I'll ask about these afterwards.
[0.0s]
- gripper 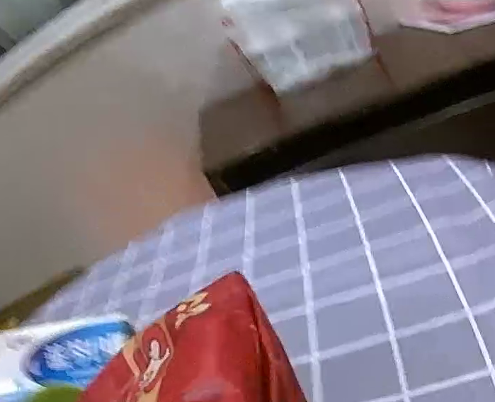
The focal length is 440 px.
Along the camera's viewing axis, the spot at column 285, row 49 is 79.6 centimeters out.
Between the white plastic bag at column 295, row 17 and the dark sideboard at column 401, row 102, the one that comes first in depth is the dark sideboard.
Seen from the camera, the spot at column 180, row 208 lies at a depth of 116.1 centimeters.
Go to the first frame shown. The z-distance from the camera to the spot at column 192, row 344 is 11.5 centimeters.
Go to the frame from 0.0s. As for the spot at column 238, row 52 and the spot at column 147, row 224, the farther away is the spot at column 147, row 224.
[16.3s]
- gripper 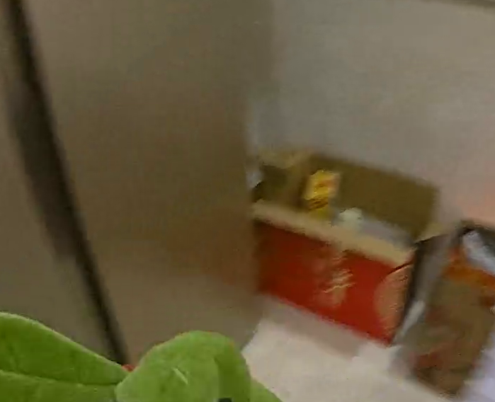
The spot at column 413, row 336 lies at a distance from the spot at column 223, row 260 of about 63.4 centimeters.
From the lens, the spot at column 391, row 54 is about 105.3 centimeters away.
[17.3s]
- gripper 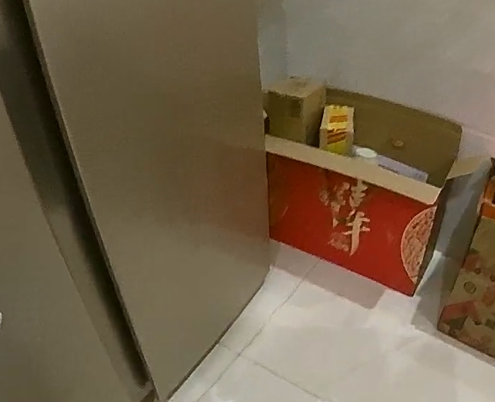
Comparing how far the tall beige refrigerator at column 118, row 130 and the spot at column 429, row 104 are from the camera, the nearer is the tall beige refrigerator at column 118, row 130.
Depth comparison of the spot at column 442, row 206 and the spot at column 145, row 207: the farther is the spot at column 442, row 206.
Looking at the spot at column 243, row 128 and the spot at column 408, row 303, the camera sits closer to the spot at column 243, row 128.
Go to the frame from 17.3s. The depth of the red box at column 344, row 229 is 109.8 centimeters.
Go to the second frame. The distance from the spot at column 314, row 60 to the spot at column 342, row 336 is 79.0 centimeters.
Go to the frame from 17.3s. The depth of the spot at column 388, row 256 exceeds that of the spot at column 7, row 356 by 58.9 centimeters.
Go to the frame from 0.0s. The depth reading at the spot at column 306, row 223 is 29.8 centimeters.
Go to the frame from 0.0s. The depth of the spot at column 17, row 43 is 109.2 centimeters.
